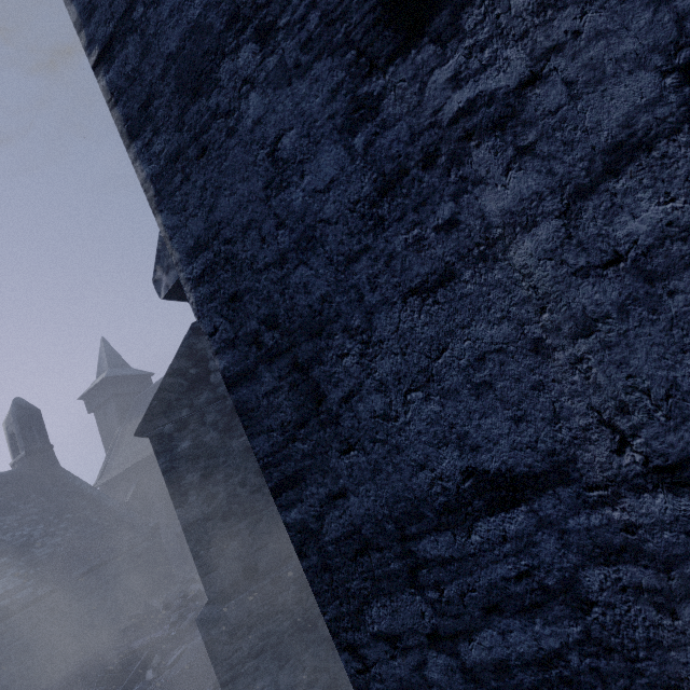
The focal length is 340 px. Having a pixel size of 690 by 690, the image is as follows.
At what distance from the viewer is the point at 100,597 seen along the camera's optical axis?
1409 cm

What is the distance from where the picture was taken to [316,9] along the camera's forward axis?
162 centimetres

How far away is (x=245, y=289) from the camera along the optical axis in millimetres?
1824

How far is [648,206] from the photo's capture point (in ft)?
3.66

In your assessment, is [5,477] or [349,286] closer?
[349,286]

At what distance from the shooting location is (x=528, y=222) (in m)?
1.26

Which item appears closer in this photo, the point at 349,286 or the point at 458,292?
the point at 458,292

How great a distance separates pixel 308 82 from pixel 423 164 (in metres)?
0.74

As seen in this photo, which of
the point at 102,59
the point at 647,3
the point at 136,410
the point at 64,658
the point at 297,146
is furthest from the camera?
the point at 136,410

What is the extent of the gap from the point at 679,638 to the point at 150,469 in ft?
88.8

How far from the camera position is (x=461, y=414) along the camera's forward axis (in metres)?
1.37

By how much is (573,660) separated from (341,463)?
1.07 meters

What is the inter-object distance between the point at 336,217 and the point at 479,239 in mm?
638

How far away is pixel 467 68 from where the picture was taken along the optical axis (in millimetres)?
1340

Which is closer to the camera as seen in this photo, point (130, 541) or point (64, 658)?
point (64, 658)

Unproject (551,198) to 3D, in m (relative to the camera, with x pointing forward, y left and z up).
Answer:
(1.23, -0.74, 0.52)

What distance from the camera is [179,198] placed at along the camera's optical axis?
2.02 m

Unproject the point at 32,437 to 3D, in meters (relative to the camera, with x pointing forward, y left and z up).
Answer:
(20.39, 18.45, -5.45)

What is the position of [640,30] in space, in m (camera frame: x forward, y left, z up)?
(1.12, -0.96, 1.02)

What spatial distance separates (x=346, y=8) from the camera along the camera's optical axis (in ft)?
5.09

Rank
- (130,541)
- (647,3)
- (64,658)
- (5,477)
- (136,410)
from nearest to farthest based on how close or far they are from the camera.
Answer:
(647,3), (64,658), (130,541), (5,477), (136,410)

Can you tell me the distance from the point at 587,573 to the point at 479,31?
6.64ft

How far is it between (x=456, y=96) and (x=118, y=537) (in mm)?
20081
